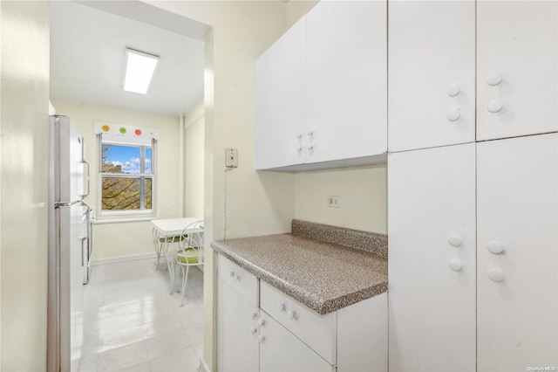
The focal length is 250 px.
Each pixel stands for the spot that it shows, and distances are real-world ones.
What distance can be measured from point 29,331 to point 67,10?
2139 millimetres

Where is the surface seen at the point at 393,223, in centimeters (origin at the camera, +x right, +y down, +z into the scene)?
(41, 13, 90)

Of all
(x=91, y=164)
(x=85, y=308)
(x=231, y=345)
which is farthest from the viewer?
(x=91, y=164)

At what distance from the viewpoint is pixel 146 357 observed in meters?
1.89

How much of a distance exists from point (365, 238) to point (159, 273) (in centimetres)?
330

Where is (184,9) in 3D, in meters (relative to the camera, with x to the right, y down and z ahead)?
(-0.56, -1.04, 1.51)

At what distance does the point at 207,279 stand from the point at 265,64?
1455 mm

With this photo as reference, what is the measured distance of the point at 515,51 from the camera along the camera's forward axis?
2.03 ft

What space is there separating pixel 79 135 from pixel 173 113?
268 centimetres

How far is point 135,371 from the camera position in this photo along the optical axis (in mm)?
1751

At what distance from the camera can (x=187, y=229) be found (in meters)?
2.98

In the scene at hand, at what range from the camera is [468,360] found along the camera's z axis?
0.71m

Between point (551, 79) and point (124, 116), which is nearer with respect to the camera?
point (551, 79)

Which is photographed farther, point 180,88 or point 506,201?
point 180,88

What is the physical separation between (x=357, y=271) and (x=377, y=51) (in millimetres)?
849

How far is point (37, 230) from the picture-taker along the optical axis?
117 cm

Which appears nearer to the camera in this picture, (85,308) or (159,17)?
(159,17)

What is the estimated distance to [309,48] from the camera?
4.20 feet

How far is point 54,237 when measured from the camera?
141 centimetres

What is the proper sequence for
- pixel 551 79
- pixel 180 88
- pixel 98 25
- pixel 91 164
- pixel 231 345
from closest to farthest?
1. pixel 551 79
2. pixel 231 345
3. pixel 98 25
4. pixel 180 88
5. pixel 91 164

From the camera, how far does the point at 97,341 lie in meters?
2.05

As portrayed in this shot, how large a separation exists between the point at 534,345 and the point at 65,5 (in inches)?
118

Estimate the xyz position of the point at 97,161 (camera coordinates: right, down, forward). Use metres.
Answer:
(-2.90, -0.40, 4.07)
